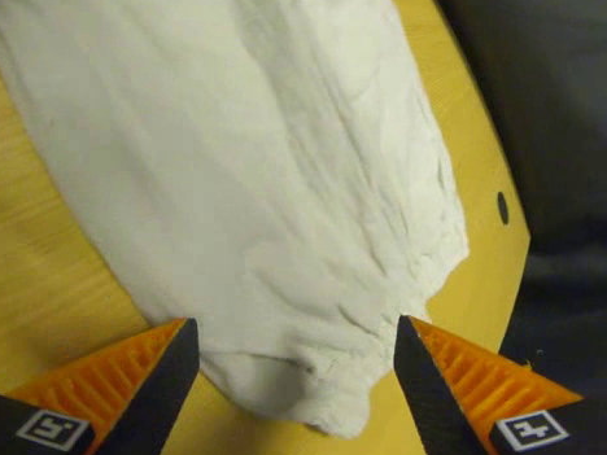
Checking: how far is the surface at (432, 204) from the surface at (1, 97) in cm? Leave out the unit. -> 33.9
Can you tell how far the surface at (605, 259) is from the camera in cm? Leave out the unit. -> 70.2
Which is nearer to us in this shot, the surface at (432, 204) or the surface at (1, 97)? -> surface at (1, 97)
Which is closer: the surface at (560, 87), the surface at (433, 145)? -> surface at (433, 145)
